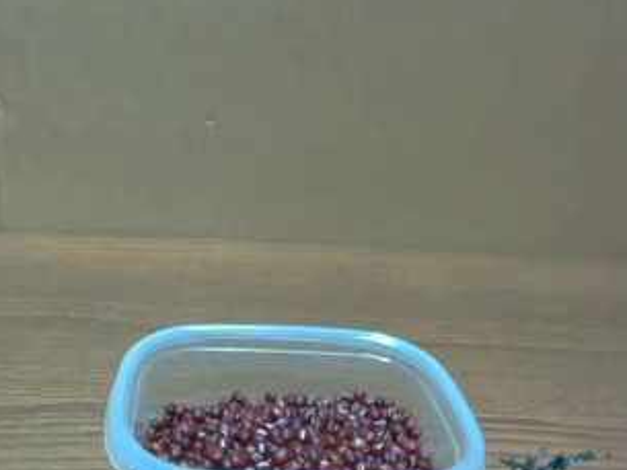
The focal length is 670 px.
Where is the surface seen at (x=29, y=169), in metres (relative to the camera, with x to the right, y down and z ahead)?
(-0.260, -0.062, 0.580)

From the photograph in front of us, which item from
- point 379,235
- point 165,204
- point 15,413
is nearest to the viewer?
point 15,413

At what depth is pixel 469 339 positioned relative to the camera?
0.516m

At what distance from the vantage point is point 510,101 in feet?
2.065

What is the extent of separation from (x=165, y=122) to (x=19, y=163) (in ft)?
0.462

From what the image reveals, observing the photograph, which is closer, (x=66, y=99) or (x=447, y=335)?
(x=447, y=335)

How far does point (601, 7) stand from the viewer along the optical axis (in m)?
0.608

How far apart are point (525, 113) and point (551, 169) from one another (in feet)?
0.200

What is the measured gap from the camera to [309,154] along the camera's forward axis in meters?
0.619

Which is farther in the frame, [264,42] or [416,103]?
[416,103]

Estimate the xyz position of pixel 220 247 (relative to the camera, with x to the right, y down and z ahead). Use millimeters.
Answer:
(-87, 11, 617)

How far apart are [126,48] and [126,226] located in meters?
0.165

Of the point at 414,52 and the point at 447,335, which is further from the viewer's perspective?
the point at 414,52

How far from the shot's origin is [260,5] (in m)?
0.564

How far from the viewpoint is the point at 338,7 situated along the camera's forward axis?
1.886 ft

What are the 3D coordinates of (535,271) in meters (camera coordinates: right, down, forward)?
(0.193, 0.034, 0.643)

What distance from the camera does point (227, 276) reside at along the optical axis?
0.564m

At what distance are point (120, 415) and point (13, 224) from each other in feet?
1.296

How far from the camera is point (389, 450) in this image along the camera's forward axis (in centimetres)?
32.0

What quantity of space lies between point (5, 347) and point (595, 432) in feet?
1.237

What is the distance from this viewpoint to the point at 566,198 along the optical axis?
2.210ft

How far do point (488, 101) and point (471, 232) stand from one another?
0.408ft

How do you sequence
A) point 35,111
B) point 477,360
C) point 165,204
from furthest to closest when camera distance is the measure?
point 165,204 → point 35,111 → point 477,360
